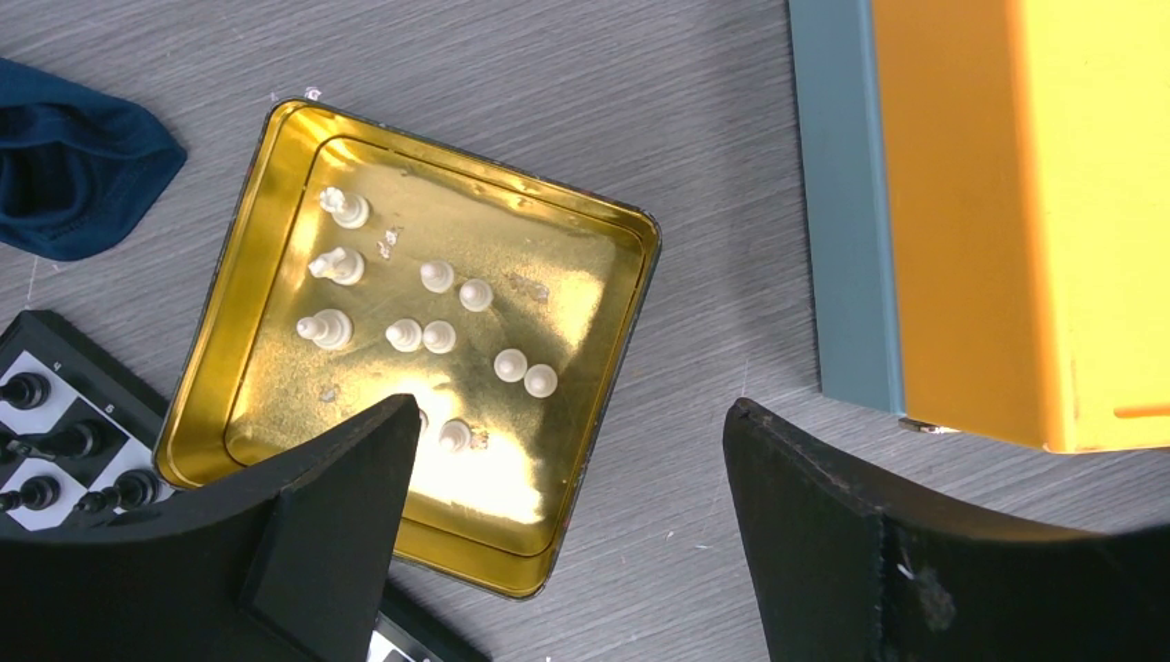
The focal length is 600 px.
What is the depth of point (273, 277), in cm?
28.6
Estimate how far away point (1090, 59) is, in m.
0.150
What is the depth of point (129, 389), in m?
0.279
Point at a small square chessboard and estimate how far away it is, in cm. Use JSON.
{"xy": [100, 399], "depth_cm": 27.6}
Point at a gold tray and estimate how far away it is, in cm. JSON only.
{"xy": [558, 244], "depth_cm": 29.2}
